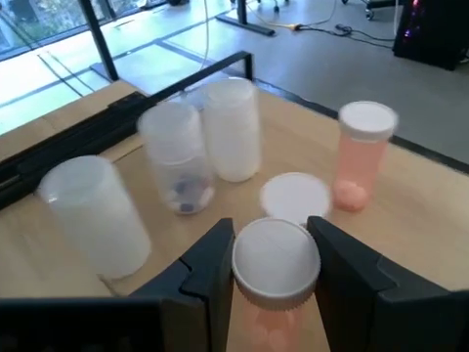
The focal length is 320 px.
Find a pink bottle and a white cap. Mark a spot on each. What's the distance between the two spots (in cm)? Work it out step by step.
Pink bottle: pixel (367, 118), depth: about 15.1 cm
White cap: pixel (277, 260), depth: about 8.9 cm
Difference across the image: about 7.2 cm
Depth difference = 15.1 - 8.9 = 6.2 cm
Distance = sqrt(difference across the image^2 + depth difference^2) = sqrt(7.2^2 + 6.2^2) = 9.5 cm
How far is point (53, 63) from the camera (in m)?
2.748
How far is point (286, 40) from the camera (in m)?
2.721
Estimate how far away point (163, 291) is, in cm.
5.9
